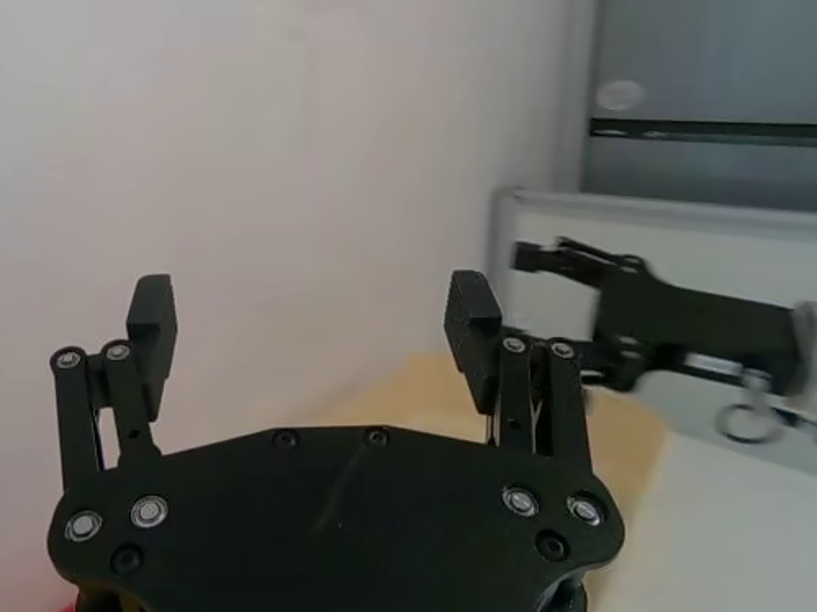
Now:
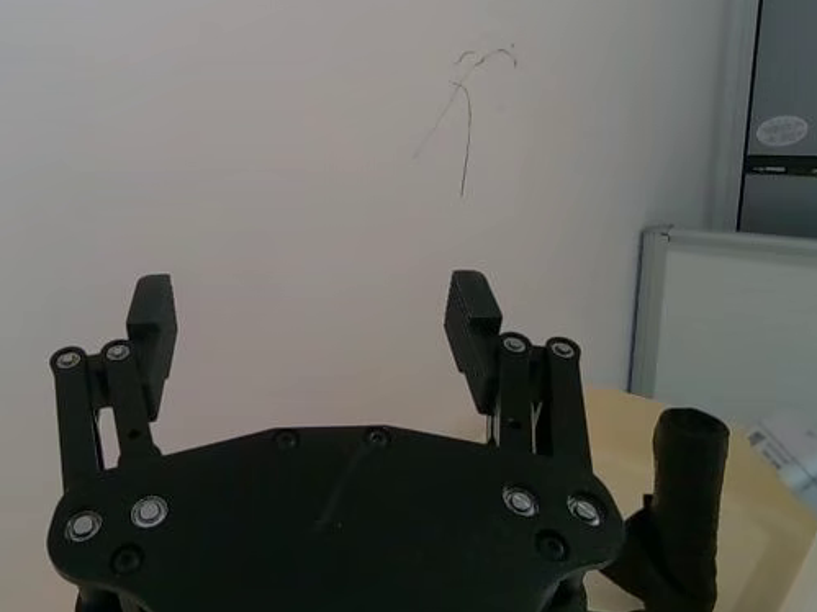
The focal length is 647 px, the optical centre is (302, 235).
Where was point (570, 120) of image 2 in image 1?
[419, 71]
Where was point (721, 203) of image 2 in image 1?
[565, 163]
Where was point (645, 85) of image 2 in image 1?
[496, 41]
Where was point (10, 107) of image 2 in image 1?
out of view
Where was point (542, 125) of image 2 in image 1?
[388, 74]
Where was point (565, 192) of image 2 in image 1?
[414, 149]
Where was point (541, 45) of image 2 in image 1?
out of view
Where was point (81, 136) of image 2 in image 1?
out of view
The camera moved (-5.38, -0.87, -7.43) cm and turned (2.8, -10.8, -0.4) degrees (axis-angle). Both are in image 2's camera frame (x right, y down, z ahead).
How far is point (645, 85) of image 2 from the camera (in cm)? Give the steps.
In image 1: (496, 41)
Lens distortion: small
Without the rotation = (496, 41) rotated by (-2.8, 10.8, 0.4) degrees = (636, 63)
Parallax in y = 63 − 85 = -22 px
Pixels from centre = 63 − 235 = -172 px
Depth = (focal length × move down − pixels from centre × move ahead) ÷ parallax = (647 × (-0.87) − (-172) × (-7.43)) ÷ (-22) = (-562.89 − 1277.96) ÷ (-22) = -1840.85 ÷ (-22) = 83.7 cm
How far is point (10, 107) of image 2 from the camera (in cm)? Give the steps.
In image 1: out of view, so can't triangulate
Depth ≈ 34.4 cm
